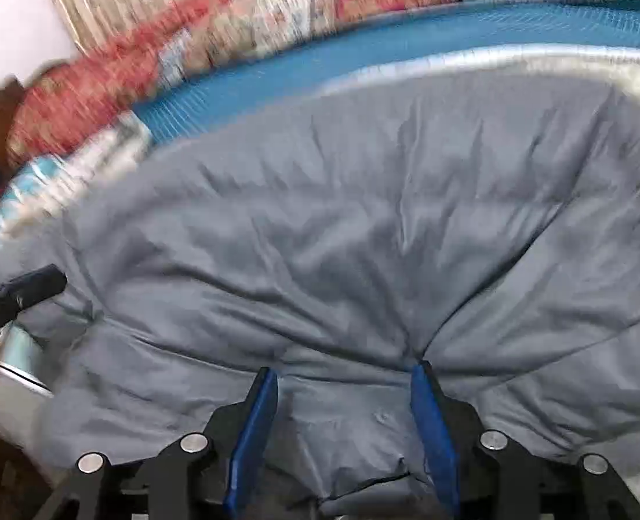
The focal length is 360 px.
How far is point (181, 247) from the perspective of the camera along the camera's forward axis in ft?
0.488

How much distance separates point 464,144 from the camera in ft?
0.400

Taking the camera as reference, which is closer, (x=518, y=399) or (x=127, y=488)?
(x=127, y=488)

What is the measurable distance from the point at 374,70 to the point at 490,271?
0.380 m

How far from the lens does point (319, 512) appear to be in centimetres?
10.2

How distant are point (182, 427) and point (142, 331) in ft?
0.164

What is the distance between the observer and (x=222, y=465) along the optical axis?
67mm

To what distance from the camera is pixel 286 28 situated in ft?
1.964

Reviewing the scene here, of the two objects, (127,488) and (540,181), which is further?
(540,181)

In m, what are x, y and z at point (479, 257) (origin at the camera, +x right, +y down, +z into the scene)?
(0.050, -0.001, 0.104)

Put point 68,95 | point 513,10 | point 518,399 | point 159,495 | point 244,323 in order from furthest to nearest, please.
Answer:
point 68,95, point 513,10, point 244,323, point 518,399, point 159,495

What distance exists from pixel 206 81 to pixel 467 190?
778mm

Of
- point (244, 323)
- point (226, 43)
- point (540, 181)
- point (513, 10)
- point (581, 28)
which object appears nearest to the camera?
point (540, 181)

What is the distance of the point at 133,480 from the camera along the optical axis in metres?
0.061

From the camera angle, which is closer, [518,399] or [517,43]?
[518,399]

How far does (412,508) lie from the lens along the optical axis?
0.087m

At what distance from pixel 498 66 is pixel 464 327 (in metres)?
0.331

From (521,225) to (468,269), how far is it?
23 millimetres

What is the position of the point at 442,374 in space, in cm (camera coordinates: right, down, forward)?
(3.7, 3.5, 10.1)

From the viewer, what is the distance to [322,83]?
1.418ft

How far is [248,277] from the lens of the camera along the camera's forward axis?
13.4cm

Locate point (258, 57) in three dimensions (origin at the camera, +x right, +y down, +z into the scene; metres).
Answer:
(-0.133, -0.425, 0.654)

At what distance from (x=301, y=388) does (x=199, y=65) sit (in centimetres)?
79.9
